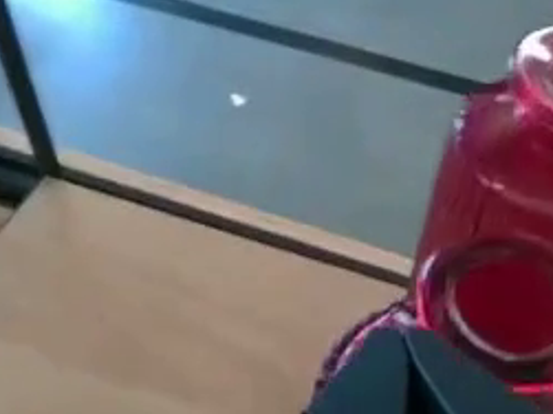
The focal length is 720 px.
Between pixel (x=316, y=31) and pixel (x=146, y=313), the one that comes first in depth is pixel (x=146, y=313).
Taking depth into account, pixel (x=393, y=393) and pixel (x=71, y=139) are 1.66 metres apart.
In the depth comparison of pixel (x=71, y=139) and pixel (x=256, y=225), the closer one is pixel (x=256, y=225).
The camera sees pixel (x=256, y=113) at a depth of 1.72 metres.
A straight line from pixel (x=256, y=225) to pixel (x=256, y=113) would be 1.42 metres long.
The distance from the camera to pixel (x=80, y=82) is 1.79 metres.
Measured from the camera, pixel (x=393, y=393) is 0.08 metres away.
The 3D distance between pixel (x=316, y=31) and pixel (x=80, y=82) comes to 0.62 metres.
